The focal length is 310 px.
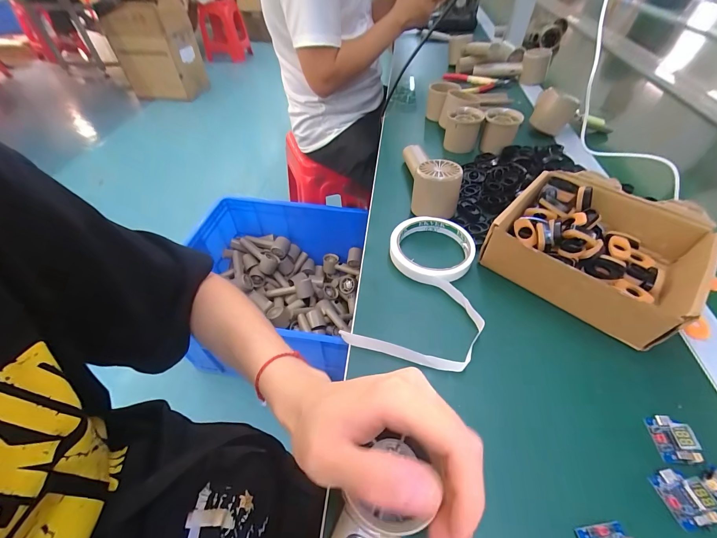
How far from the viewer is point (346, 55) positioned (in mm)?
753

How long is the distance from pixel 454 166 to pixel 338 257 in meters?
0.767

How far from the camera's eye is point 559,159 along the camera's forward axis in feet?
1.556

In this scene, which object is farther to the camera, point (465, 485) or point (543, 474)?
point (543, 474)

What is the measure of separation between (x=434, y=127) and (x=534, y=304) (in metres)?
0.405

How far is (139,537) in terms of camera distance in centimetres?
26.5

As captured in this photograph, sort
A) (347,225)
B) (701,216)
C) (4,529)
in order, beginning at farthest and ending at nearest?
(347,225) → (701,216) → (4,529)

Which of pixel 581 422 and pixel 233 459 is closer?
pixel 581 422

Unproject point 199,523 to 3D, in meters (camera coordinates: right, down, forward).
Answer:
(-0.143, 0.229, 0.280)

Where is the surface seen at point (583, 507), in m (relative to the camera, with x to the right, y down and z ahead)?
(0.147, 0.156, 0.203)

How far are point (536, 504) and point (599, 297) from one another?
17.0cm

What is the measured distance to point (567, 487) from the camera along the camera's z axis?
0.212 metres

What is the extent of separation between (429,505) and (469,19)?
140.0 cm

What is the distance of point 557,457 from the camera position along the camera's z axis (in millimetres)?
225

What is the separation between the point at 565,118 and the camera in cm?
52.2

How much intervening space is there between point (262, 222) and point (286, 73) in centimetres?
46.3

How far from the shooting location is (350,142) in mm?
893

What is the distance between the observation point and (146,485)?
295 mm

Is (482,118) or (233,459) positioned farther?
(482,118)

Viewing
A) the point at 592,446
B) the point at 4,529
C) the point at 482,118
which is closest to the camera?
the point at 4,529

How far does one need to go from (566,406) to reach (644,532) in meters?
0.078

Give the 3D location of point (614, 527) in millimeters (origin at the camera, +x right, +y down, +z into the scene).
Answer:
(159, 160, 193)

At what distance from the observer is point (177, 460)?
324 millimetres
